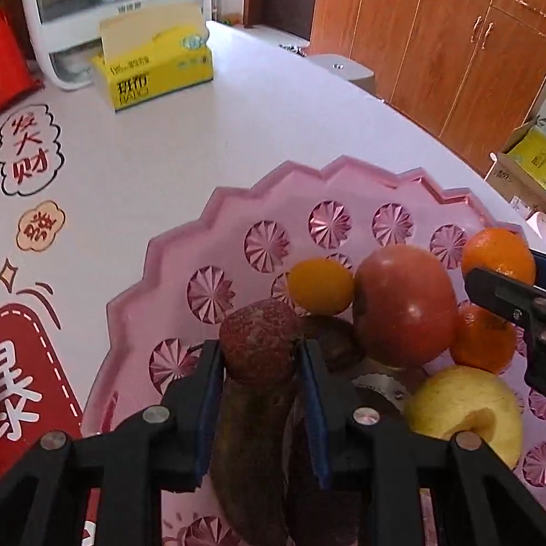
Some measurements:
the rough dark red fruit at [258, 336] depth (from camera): 10.5 centimeters
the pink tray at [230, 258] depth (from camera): 18.0 centimeters
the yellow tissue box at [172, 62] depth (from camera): 33.6 centimeters
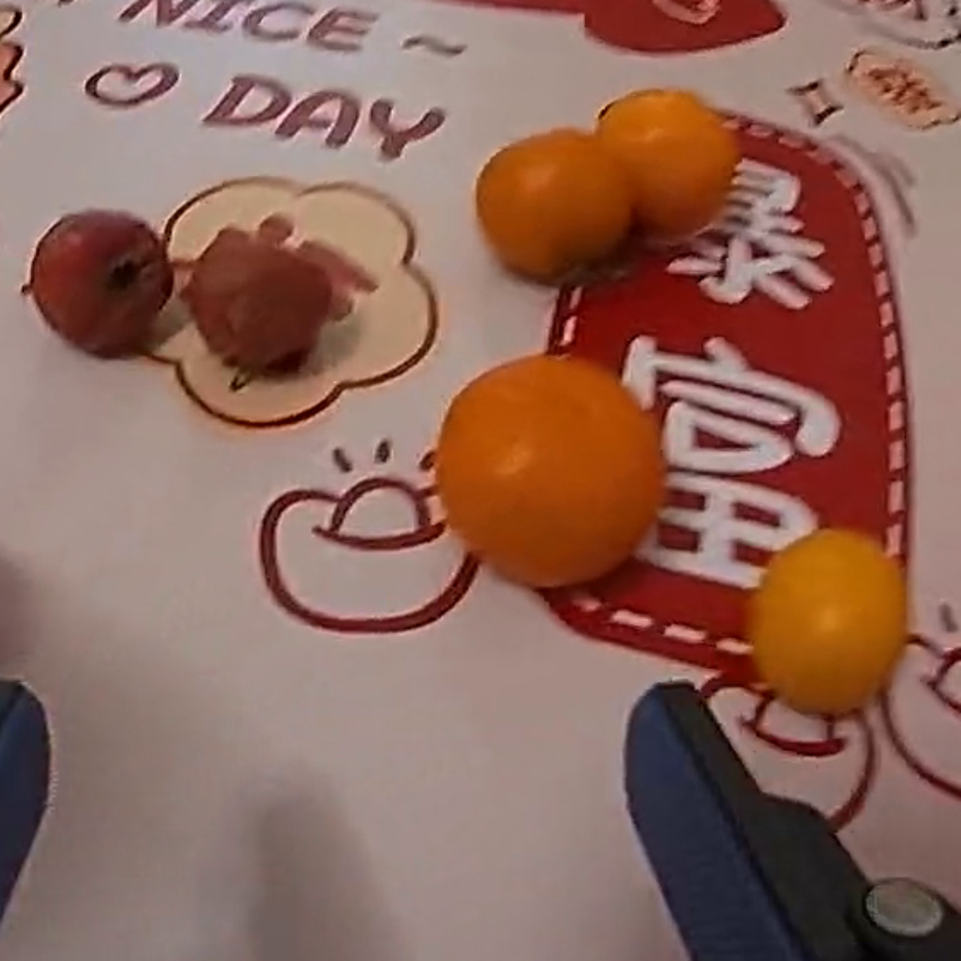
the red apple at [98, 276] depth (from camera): 23.0 centimeters
